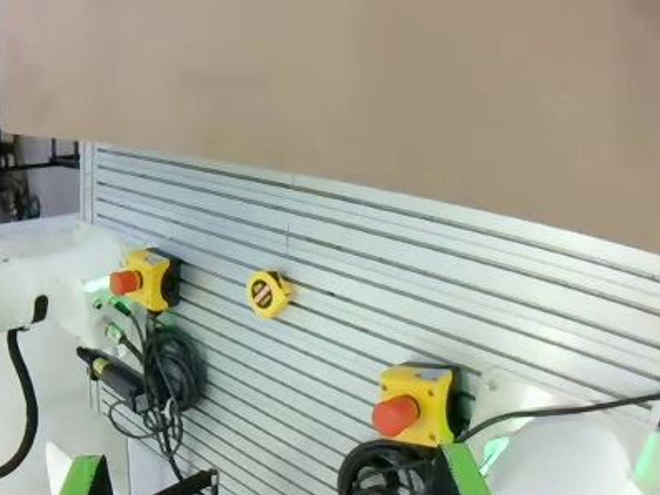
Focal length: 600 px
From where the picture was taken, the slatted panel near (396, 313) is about 68.9cm away.
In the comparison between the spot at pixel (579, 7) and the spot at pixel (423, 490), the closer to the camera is the spot at pixel (579, 7).
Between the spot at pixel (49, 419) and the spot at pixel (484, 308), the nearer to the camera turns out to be the spot at pixel (484, 308).
